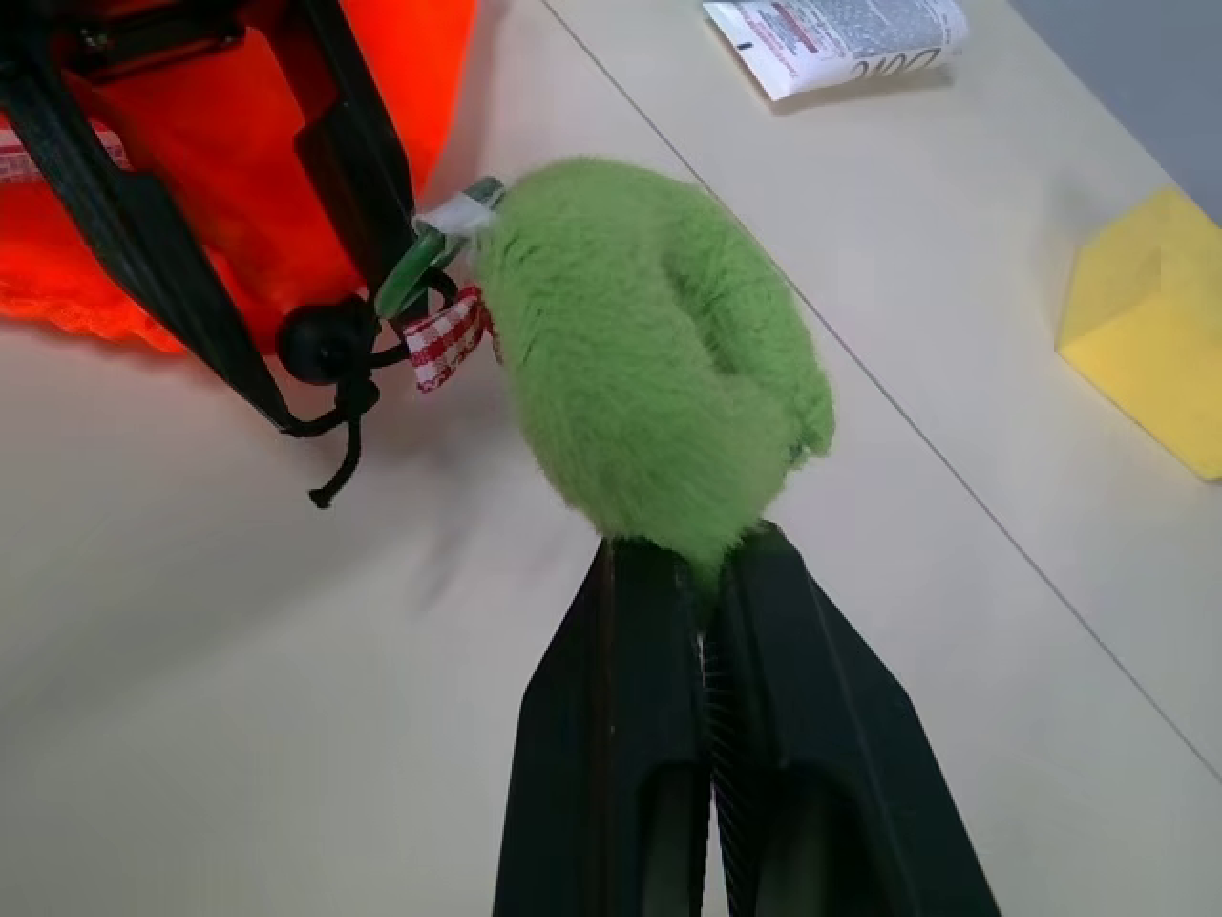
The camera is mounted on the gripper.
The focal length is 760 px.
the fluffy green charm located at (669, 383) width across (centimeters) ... 4.7
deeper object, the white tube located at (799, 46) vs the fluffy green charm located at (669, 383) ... white tube
